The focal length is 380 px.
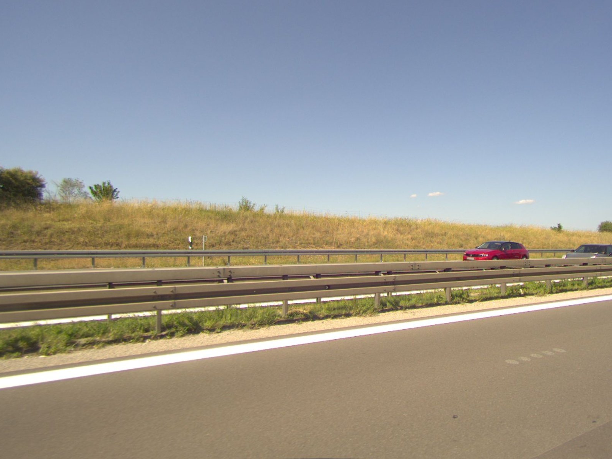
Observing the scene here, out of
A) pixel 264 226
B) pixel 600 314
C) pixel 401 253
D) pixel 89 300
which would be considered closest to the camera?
pixel 89 300

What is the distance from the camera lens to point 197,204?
26709mm

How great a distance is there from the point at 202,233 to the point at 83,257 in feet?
21.9

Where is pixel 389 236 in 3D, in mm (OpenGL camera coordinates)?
(6592, -551, -29350)

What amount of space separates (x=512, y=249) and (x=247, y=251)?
14976 millimetres

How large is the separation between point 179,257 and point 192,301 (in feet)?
50.6

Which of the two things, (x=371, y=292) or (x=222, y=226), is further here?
(x=222, y=226)

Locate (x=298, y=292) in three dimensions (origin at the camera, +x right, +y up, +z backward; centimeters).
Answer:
(-12, -101, -624)

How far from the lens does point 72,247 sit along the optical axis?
18922 mm

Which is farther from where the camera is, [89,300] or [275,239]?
[275,239]

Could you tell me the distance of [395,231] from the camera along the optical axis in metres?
30.3

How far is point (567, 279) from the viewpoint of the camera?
1135cm

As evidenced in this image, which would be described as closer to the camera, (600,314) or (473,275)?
(600,314)

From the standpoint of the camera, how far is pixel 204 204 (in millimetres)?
26462

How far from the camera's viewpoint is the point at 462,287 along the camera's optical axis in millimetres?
8868

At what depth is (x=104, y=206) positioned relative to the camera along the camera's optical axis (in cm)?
2255

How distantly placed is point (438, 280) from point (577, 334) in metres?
2.73

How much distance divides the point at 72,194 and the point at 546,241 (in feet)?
138

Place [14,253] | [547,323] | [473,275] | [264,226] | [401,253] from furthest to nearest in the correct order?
1. [401,253]
2. [264,226]
3. [14,253]
4. [473,275]
5. [547,323]

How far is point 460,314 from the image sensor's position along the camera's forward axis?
6743 millimetres

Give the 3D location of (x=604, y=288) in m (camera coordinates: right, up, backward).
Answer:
(8.48, -1.62, -10.27)

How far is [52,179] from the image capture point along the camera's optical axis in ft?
79.1

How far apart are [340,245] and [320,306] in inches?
765
